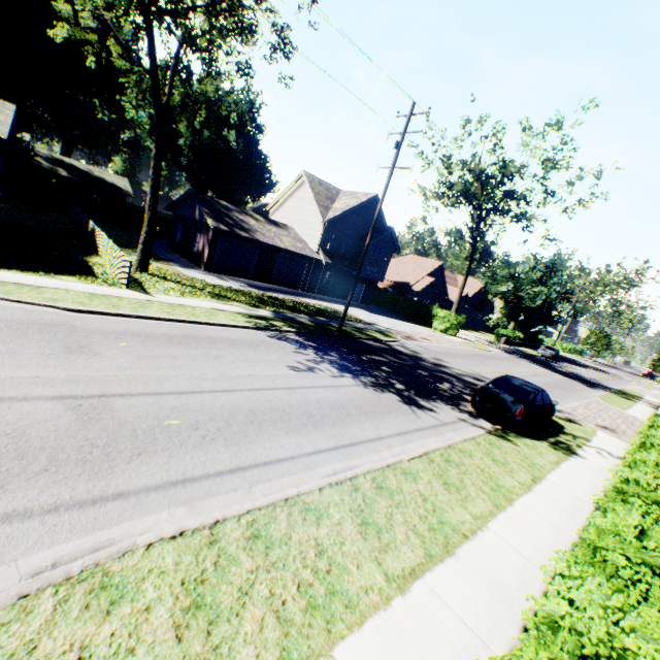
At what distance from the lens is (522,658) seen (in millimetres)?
2146

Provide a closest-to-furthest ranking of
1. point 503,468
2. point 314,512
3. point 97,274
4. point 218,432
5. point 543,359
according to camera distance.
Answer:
point 314,512
point 218,432
point 503,468
point 97,274
point 543,359

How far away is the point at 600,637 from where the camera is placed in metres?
2.30

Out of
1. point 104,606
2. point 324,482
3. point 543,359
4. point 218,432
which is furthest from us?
point 543,359

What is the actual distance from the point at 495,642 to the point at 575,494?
618 centimetres

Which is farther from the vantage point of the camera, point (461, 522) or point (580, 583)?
point (461, 522)

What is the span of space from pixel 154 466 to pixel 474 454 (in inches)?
303

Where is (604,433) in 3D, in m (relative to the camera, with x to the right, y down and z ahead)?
(12.64, 4.77, 15.18)

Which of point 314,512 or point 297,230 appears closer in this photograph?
point 314,512

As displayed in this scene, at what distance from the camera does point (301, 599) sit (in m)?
3.78

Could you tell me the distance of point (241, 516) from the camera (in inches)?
182

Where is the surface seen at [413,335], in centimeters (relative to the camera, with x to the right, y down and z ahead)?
(660, 45, 2625)

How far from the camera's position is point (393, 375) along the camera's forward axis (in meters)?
14.0

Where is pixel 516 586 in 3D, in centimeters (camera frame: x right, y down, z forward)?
(279, 384, 495)

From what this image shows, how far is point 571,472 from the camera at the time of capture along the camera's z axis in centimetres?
969

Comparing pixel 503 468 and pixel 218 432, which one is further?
pixel 503 468

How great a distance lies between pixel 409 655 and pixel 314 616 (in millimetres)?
1105

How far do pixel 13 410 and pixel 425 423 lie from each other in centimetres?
951

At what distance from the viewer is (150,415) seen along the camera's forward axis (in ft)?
20.8

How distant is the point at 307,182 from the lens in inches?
1284

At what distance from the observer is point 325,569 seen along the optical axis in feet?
13.9

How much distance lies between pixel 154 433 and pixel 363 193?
33.5 metres

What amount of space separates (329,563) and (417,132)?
17715 mm
